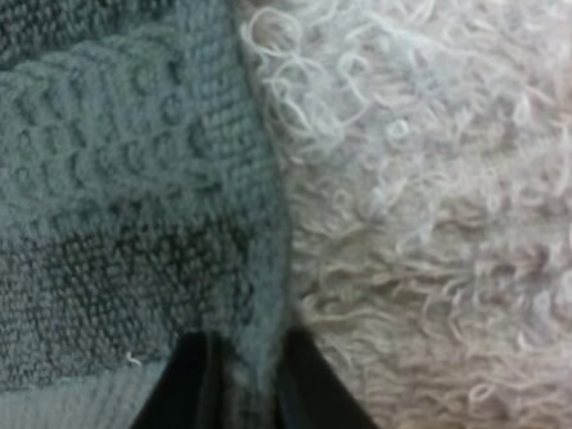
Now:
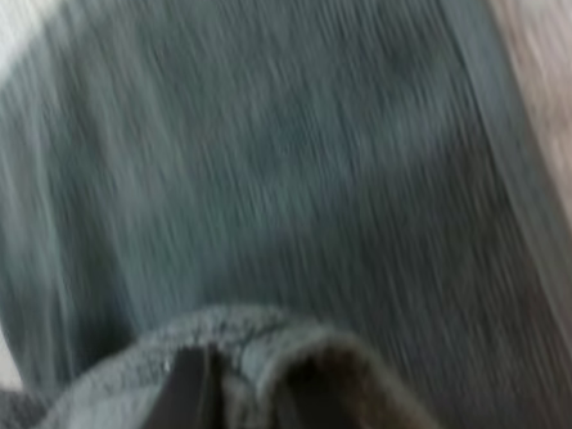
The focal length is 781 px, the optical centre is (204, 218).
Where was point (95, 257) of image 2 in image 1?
out of view
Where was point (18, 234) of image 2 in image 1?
out of view
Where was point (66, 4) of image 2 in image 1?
out of view
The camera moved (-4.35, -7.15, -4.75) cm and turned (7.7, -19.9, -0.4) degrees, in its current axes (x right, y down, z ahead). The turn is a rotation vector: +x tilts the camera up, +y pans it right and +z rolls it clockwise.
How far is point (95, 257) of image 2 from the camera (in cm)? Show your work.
Match in image 1: out of view, so can't triangulate
Depth ≈ 28.7 cm
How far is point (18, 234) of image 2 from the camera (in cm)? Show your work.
Match in image 1: out of view, so can't triangulate
Depth ≈ 33.5 cm
